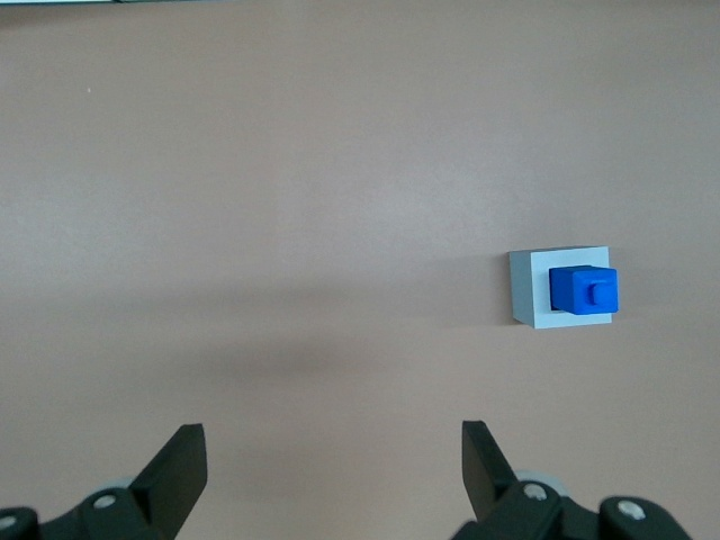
The camera's distance to the spot at pixel [444, 459] comes out to 59.8 centimetres.
The vector from the spot at pixel [1, 212] to the spot at pixel [114, 95] has a length of 22.3 centimetres.
The depth of the spot at pixel [1, 212] is 58.4 centimetres.
The depth of the spot at pixel [317, 344] is 59.0 centimetres.
The camera's distance to the spot at pixel [631, 181] comes out to 56.8 centimetres.
